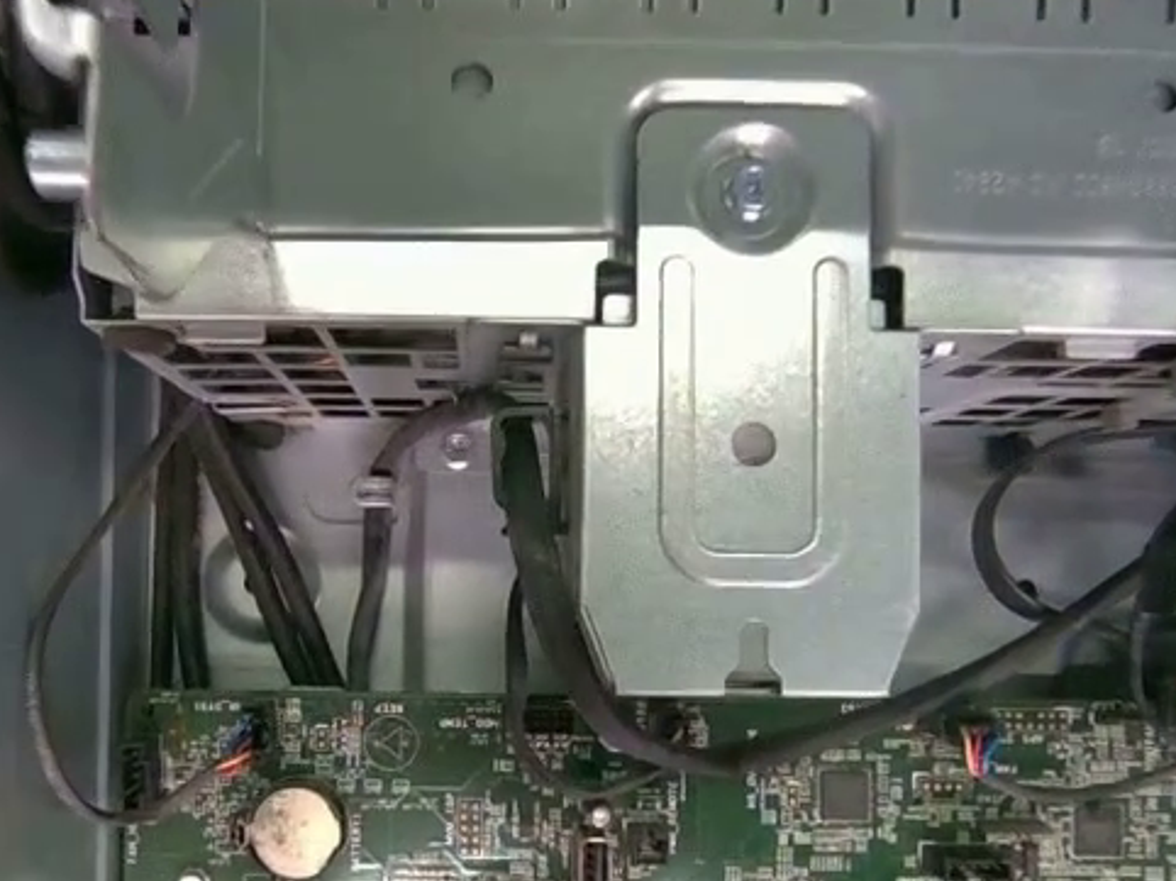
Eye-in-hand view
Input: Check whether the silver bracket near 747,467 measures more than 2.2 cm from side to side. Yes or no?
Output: yes
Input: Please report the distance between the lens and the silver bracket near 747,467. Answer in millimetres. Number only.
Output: 138
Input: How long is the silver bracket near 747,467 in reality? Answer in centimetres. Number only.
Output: 8.8
